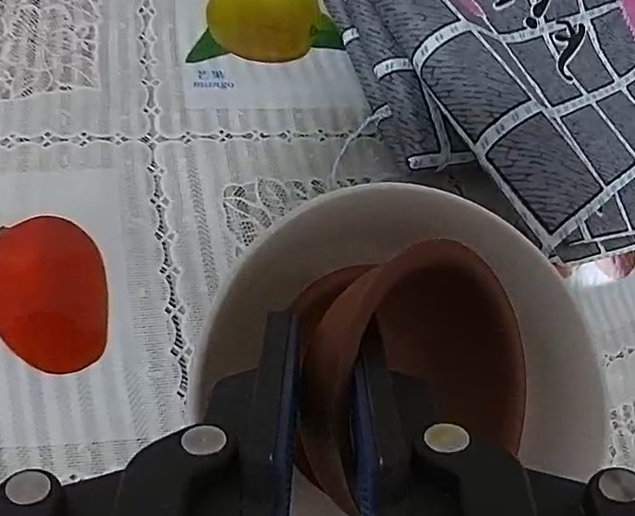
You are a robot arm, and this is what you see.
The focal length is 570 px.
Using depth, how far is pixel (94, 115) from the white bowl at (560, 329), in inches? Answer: 7.1 in
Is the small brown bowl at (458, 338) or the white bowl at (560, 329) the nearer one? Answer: the small brown bowl
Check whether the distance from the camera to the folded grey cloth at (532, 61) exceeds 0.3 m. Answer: no
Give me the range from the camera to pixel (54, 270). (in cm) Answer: 17.4 cm
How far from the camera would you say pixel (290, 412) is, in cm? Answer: 8.6 cm
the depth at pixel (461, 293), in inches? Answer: 5.2 in
